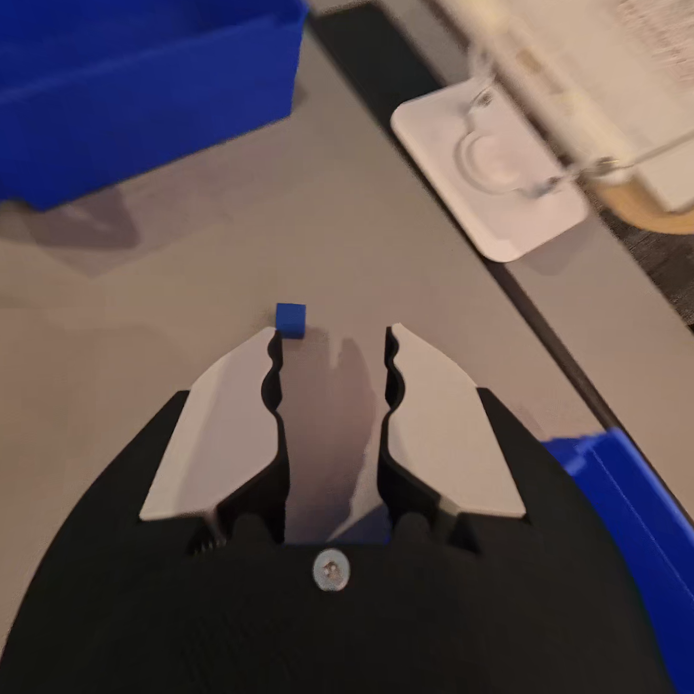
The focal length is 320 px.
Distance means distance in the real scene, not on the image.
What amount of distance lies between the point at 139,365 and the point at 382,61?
452 mm

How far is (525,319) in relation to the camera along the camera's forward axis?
1.140 ft

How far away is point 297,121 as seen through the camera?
1.159ft

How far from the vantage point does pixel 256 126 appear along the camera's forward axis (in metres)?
0.335

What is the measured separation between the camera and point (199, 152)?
322 millimetres

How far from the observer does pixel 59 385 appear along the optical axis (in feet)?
0.816

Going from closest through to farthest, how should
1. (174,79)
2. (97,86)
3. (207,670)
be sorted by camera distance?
(207,670)
(97,86)
(174,79)

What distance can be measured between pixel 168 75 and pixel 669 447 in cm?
57.4

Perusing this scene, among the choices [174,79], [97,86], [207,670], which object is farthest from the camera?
[174,79]

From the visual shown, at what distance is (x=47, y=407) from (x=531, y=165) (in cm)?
54.9

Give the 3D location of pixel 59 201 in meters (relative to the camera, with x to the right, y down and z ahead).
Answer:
(-0.259, -0.131, 0.277)

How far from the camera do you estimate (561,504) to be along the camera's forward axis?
6.5 cm

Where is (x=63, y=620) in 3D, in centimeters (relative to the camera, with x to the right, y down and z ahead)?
(-4.3, 4.1, 4.7)

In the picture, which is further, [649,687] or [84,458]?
[84,458]

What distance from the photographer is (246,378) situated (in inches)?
3.82

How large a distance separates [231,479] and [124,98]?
310 millimetres

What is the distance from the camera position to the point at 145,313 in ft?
0.901

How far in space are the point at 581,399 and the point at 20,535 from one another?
1.628 ft

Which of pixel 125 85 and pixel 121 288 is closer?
pixel 125 85

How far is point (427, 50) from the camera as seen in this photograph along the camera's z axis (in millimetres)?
418

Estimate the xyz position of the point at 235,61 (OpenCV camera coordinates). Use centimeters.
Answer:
(-9.3, -23.6, 26.0)

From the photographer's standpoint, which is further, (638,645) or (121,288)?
(121,288)

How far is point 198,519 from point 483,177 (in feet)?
1.401
